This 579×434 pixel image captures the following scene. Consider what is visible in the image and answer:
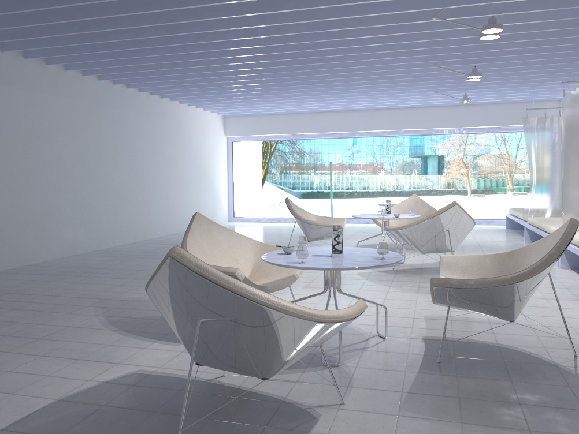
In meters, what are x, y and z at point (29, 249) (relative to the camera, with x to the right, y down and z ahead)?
(-3.14, 0.39, 6.16)

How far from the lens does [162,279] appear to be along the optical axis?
1863mm

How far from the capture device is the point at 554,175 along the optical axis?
7472 mm

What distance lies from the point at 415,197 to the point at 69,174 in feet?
15.7

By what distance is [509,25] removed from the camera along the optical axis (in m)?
5.25

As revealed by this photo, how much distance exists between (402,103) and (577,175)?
5.00m

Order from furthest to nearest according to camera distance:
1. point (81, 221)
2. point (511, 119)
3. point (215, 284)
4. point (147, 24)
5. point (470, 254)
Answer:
point (511, 119)
point (81, 221)
point (470, 254)
point (147, 24)
point (215, 284)

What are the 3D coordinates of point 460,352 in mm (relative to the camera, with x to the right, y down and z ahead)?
(961, 763, 2878)

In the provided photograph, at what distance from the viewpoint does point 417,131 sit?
10792 mm

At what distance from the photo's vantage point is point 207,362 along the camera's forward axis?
2.07 meters

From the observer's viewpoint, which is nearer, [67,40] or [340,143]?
[67,40]

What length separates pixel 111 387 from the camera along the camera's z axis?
245cm

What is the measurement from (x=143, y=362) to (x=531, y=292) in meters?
2.09

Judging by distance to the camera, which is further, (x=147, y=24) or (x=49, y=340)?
(x=147, y=24)

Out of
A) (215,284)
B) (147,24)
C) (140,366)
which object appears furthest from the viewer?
(147,24)

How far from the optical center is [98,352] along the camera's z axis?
9.66 ft

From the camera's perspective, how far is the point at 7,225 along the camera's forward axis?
19.2 feet

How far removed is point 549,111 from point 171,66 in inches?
289

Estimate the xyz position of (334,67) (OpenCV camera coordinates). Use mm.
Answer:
(595, -1995, 6818)

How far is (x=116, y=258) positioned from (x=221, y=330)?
5059mm

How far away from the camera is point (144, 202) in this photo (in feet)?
28.2

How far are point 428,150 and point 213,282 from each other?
1132 cm

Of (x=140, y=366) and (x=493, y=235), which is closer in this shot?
(x=140, y=366)
